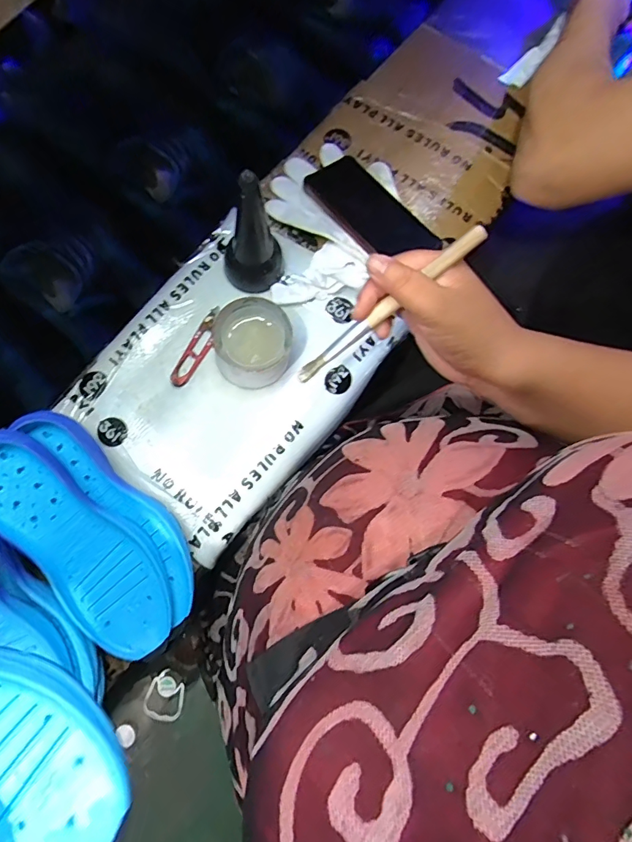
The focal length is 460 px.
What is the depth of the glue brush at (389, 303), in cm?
32.7
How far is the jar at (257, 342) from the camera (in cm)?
48.8
